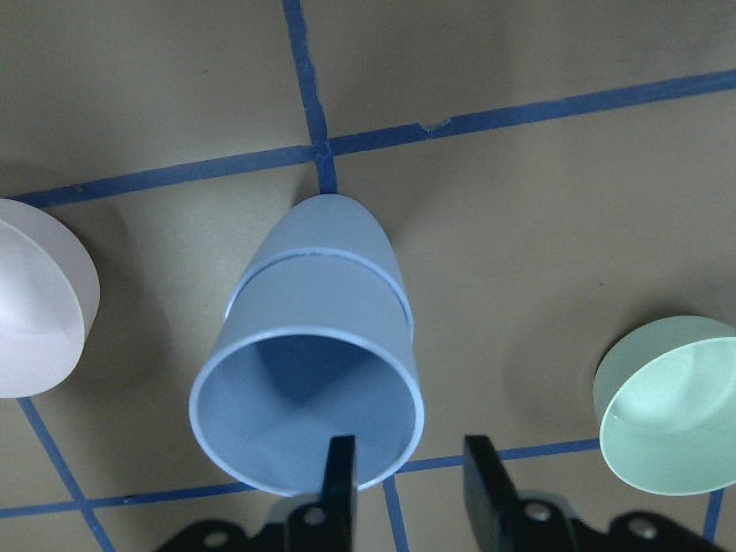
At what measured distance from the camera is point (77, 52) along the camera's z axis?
0.269 metres

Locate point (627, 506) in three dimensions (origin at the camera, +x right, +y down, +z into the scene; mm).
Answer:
(193, 179, 404)

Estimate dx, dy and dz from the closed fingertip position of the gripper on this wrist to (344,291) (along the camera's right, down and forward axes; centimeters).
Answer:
(-2.1, -5.3, 2.3)

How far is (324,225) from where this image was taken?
232 millimetres

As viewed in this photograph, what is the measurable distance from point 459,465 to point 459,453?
1.2 centimetres

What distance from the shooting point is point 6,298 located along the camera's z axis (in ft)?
1.076

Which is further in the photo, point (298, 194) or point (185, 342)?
point (185, 342)

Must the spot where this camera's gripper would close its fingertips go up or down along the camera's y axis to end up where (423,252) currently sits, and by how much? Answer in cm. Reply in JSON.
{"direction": "up", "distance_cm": 7.2}

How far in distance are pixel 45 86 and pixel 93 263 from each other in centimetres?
10.2

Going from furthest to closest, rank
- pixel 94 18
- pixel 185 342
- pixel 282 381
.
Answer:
pixel 185 342, pixel 94 18, pixel 282 381

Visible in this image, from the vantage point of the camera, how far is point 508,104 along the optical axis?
0.277 meters

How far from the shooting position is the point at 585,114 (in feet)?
0.916

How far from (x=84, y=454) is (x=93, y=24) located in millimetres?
295

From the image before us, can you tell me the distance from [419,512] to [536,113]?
0.303 meters

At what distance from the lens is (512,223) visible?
306 mm

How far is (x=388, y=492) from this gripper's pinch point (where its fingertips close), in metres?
0.264

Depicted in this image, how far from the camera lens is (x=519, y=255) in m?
0.315

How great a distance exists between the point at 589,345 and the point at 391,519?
0.204m

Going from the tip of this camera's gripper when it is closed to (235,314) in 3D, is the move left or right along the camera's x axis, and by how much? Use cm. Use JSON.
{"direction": "left", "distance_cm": 5.9}

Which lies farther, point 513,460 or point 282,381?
point 513,460

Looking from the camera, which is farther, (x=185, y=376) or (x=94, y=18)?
(x=185, y=376)

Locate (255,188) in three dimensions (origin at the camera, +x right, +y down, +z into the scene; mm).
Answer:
(-67, -47, 299)

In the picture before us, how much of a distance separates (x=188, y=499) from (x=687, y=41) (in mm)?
440

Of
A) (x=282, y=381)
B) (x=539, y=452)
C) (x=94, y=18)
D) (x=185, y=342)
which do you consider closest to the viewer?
(x=282, y=381)

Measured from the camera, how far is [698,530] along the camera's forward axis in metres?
0.416

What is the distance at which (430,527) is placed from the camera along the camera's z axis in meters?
0.417

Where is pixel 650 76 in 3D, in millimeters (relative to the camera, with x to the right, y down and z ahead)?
(141, -100, 270)
